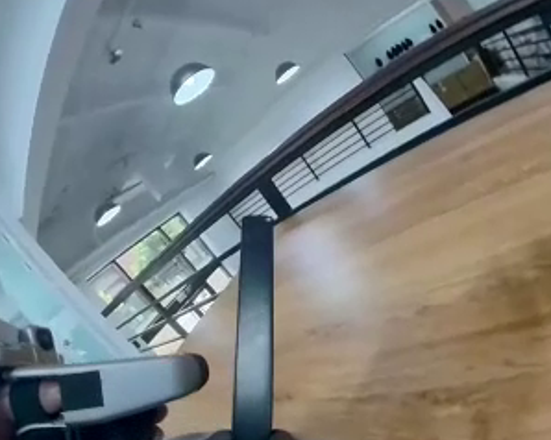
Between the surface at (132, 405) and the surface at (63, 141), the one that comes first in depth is the surface at (132, 405).
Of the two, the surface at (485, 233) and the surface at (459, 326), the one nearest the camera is the surface at (459, 326).
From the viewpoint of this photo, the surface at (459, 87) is 464 cm away.
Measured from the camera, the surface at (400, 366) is 19 cm away.
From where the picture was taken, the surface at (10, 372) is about 9 cm away.
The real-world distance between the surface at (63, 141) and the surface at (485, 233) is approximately 454 cm.
